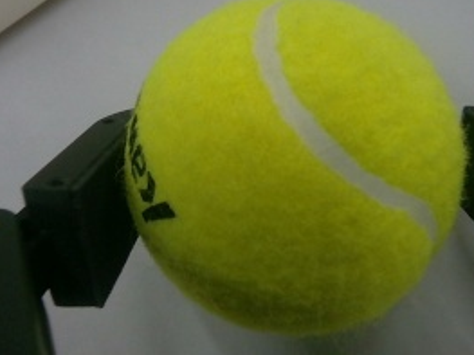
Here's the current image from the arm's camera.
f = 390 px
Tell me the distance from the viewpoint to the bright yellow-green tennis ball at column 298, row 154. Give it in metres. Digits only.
0.060
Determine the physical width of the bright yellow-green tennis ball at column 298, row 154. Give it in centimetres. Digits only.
5.8
